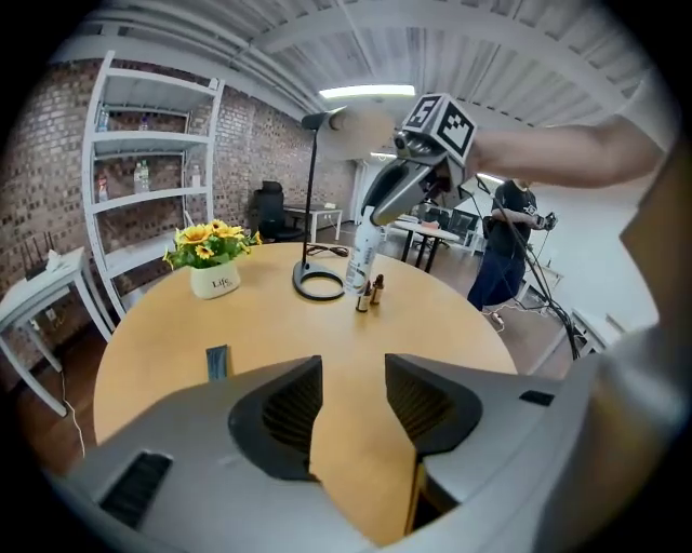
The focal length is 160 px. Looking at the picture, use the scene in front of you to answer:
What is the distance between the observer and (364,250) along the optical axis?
23.6 cm

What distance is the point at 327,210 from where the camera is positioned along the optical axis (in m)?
2.89

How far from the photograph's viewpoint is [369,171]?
17.733ft

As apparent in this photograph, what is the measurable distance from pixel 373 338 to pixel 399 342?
0.06 metres

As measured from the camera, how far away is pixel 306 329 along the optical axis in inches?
12.18

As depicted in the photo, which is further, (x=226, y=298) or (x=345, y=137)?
(x=226, y=298)

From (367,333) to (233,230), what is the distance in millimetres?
410

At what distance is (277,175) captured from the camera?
247.8 cm

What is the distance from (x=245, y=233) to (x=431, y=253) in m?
2.89

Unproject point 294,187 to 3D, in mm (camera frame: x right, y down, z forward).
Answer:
(-1107, -1697, 2985)

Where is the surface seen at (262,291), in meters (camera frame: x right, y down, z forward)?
(-0.231, 0.052, 0.400)

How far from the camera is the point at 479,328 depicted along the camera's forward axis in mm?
364

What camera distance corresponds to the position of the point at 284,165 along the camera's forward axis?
2551 mm

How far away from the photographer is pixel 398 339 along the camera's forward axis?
0.32 meters

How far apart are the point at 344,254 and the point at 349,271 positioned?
1.502 feet

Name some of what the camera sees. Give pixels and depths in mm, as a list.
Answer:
- white bottle (364, 258): 241 mm

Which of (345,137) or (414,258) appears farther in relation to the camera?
(414,258)

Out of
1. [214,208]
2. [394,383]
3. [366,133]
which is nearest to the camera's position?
[394,383]
